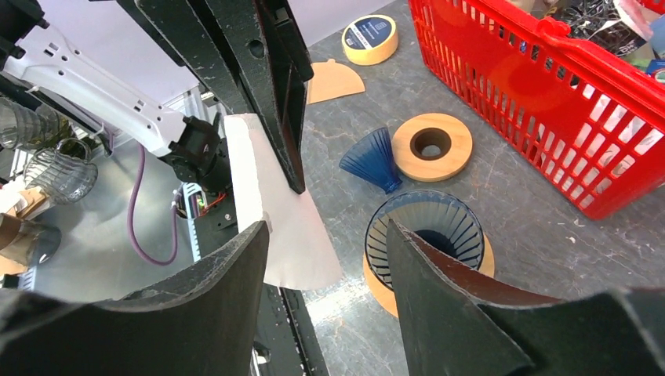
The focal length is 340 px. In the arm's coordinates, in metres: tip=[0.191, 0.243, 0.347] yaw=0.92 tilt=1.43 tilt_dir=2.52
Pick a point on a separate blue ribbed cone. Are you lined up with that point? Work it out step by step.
Separate blue ribbed cone: pixel (368, 160)
Going straight down, the gripper lands at: (400, 334)
Gap right in the image ≈ -0.014 m
Gap up in the image ≈ 0.227 m
Image right, in the arm's axes = (cos(yaw), sin(yaw)) = (cos(0.92), sin(0.92)) = (0.606, 0.796)
Image up, in the arm's axes = (-sin(yaw), cos(yaw)) = (-0.796, 0.606)
Move = gap right × image right + gap up × image up = -0.014 × (0.606, 0.796) + 0.227 × (-0.796, 0.606) = (-0.189, 0.126) m
New position = tip + move = (0.191, 0.243) + (-0.189, 0.126) = (0.002, 0.369) m
Length of the move = √((-0.189)² + 0.126²) = 0.227 m
Lined up (within 0.02 m)? 0.227 ≥ 0.02, so no
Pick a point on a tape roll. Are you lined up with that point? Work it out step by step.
Tape roll: pixel (433, 129)
Going straight down, the gripper lands at: (400, 334)
Gap right in the image ≈ 0.088 m
Gap up in the image ≈ 0.289 m
Image right, in the arm's axes = (cos(yaw), sin(yaw)) = (cos(0.92), sin(0.92)) = (0.606, 0.796)
Image up, in the arm's axes = (-sin(yaw), cos(yaw)) = (-0.796, 0.606)
Move = gap right × image right + gap up × image up = 0.088 × (0.606, 0.796) + 0.289 × (-0.796, 0.606) = (-0.177, 0.245) m
New position = tip + move = (0.191, 0.243) + (-0.177, 0.245) = (0.014, 0.488) m
Length of the move = √((-0.177)² + 0.245²) = 0.302 m
Lined up (within 0.02 m)? 0.302 ≥ 0.02, so no
